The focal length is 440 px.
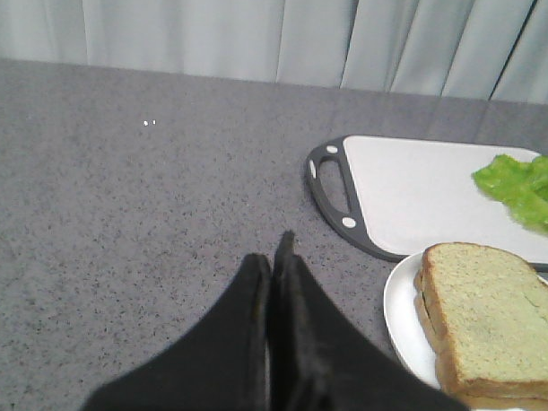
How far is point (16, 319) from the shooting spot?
35.2cm

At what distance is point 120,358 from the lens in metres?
0.336

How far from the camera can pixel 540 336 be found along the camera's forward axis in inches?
12.29

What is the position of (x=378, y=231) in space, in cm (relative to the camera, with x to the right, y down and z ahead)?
(11.1, 2.7, 46.6)

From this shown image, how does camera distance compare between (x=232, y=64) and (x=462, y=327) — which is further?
(x=232, y=64)

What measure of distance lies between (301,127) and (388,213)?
207mm

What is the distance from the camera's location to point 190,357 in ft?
0.230

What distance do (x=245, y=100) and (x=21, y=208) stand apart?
36.2 cm

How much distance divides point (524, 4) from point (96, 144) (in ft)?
2.215

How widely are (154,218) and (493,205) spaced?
15.31 inches

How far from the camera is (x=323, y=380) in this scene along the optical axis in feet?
0.213

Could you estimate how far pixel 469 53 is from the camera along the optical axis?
73.4 centimetres

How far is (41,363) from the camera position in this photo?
32.7cm

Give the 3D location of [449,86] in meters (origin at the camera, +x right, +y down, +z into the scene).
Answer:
(0.312, -0.211, 0.774)

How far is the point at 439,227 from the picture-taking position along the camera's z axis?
1.580 ft

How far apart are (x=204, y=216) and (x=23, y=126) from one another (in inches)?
11.28

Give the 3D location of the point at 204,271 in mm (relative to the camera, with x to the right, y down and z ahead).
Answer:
(-64, 60, 407)

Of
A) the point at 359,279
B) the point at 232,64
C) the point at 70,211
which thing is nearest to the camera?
the point at 359,279

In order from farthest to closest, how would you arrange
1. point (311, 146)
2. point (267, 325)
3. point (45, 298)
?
point (311, 146), point (45, 298), point (267, 325)

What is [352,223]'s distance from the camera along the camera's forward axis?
46.9cm

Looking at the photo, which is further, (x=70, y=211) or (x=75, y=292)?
(x=70, y=211)

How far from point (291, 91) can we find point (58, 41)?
0.380 meters

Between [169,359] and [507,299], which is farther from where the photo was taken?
[507,299]
